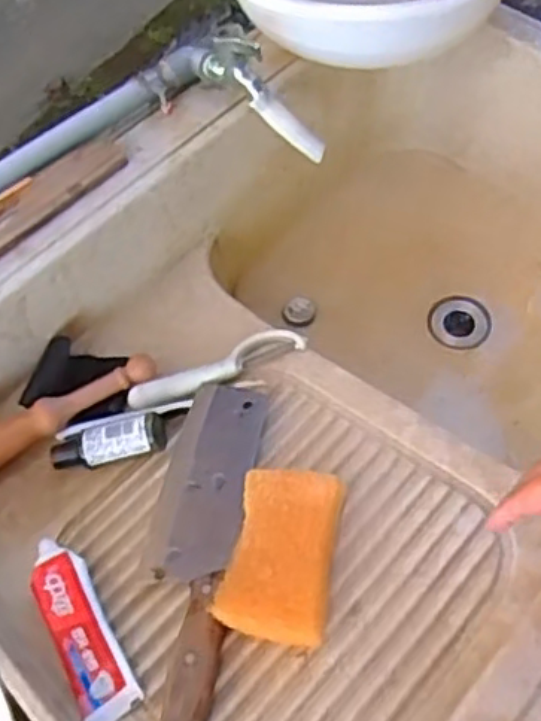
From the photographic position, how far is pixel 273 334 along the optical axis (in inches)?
30.22

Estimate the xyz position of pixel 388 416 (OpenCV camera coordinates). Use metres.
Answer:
(0.096, 0.045, 0.693)

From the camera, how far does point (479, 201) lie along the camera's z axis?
0.98 m

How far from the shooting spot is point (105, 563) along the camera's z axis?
0.68m

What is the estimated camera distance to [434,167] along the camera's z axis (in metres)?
1.00

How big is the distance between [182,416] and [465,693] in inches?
12.62

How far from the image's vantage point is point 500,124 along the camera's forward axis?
902mm

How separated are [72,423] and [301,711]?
1.020ft

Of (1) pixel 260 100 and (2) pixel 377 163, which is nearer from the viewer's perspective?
(1) pixel 260 100

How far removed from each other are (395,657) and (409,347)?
399 millimetres

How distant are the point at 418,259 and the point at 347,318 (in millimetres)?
113

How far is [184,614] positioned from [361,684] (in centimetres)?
13.4

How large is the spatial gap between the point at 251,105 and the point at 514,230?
1.212ft

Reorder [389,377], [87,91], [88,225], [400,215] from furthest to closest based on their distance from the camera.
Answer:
1. [87,91]
2. [400,215]
3. [389,377]
4. [88,225]

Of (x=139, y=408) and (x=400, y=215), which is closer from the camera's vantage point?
(x=139, y=408)

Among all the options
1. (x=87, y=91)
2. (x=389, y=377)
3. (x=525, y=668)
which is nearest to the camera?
(x=525, y=668)

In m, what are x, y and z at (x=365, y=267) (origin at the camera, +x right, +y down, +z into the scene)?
(0.107, -0.105, 0.944)

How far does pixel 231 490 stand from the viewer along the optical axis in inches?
26.33

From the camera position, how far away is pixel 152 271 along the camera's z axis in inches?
32.18

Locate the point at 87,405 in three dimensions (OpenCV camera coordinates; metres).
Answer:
(-0.157, 0.038, 0.743)

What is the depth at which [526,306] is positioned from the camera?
90.6 cm

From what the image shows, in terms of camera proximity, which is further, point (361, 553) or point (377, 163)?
point (377, 163)

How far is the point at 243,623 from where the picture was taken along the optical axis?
0.58 meters
